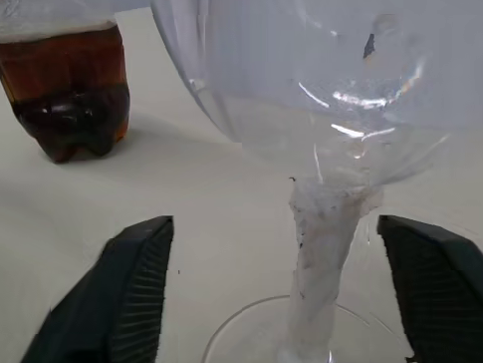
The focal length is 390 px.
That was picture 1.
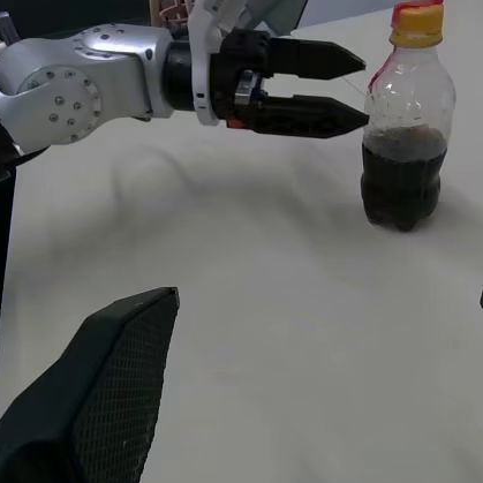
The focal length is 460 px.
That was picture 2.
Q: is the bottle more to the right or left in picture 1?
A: Left.
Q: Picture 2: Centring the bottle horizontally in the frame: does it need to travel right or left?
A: Left.
